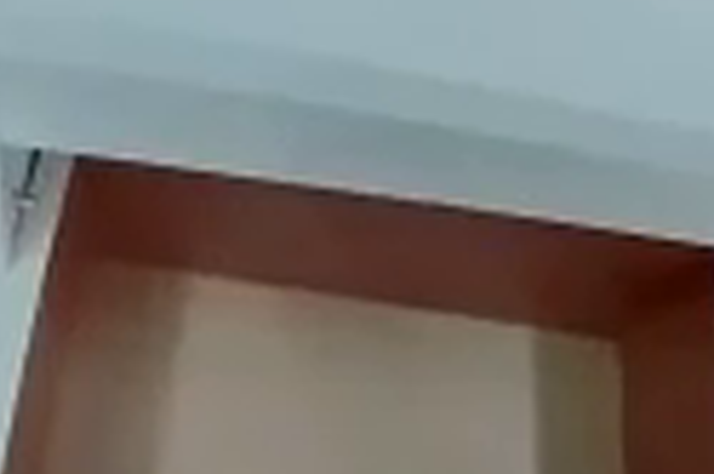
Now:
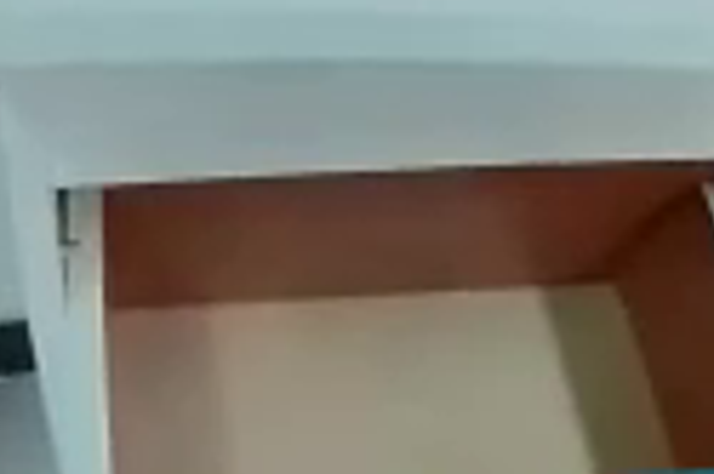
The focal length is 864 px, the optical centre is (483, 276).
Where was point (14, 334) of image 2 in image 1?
hidden
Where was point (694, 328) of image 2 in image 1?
[680, 410]
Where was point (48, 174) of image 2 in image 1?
[5, 133]
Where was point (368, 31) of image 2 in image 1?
[291, 66]
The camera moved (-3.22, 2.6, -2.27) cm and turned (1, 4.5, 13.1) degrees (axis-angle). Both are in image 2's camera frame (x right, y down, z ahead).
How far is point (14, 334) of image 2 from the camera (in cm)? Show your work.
In image 1: hidden, so can't triangulate
Depth ≈ 90.7 cm
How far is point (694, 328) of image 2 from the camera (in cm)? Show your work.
In image 1: (680, 410)
Lens distortion: small
With the camera's turn undone = (680, 410) rotated by (-1, -4.5, -13.1) degrees = (637, 383)
Disparity in x = 637 − 694 = -57 px
Pixels from centre = 637 − 483 = 154 px
Depth = (focal length × move right − pixels from centre × move ahead) ÷ disparity = (864 × (-3.22) − 154 × (-2.27)) ÷ (-57) = (-2782.08 − (-349.58)) ÷ (-57) = -2432.5 ÷ (-57) = 42.7 cm
